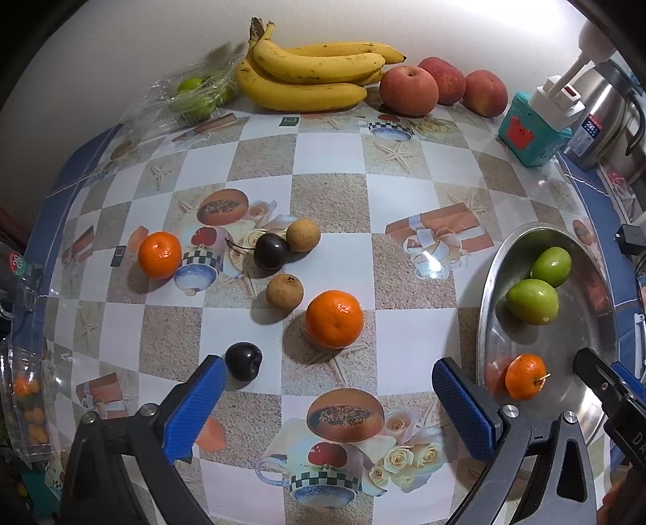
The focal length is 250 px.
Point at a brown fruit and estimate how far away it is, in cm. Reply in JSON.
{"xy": [283, 292], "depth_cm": 15.8}
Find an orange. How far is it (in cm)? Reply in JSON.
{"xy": [335, 314], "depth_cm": 14.5}
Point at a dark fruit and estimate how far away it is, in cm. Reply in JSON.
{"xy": [243, 358], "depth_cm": 15.0}
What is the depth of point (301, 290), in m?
0.166
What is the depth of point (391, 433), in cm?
15.0
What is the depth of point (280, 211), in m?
0.204
